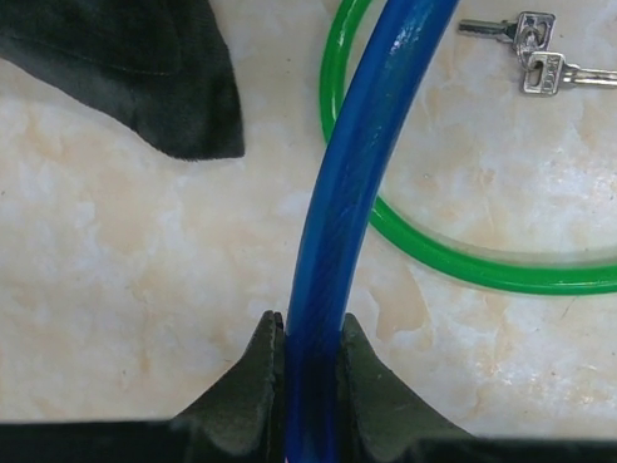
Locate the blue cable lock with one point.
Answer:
[376, 121]

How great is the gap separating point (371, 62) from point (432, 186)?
0.589 feet

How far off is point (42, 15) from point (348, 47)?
0.456 feet

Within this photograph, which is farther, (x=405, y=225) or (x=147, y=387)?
(x=147, y=387)

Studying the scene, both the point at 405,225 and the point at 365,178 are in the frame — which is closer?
the point at 365,178

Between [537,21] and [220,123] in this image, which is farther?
[220,123]

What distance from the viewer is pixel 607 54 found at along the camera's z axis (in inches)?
9.28

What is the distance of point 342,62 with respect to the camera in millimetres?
268

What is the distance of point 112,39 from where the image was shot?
0.813ft

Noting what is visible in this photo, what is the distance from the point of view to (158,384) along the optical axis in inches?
13.45

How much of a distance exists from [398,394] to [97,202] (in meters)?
0.286

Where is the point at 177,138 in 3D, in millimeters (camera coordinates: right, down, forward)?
(-66, -46, 276)

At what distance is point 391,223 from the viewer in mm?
269

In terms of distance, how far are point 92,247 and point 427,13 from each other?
30.0cm

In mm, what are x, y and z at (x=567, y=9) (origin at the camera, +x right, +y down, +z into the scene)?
(113, -97, 239)

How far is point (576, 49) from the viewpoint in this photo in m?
0.239

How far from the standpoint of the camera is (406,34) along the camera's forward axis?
93 millimetres

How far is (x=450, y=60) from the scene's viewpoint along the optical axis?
25.8 cm
